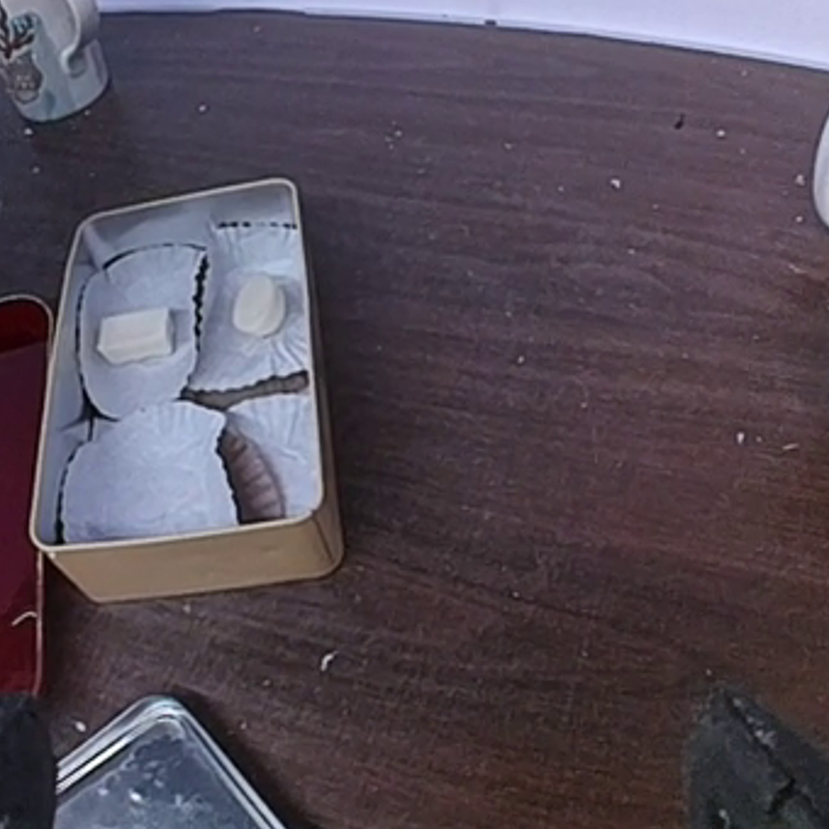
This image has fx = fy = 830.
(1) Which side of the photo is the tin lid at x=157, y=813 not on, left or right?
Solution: Right
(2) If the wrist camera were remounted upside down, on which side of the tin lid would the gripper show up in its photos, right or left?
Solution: Left
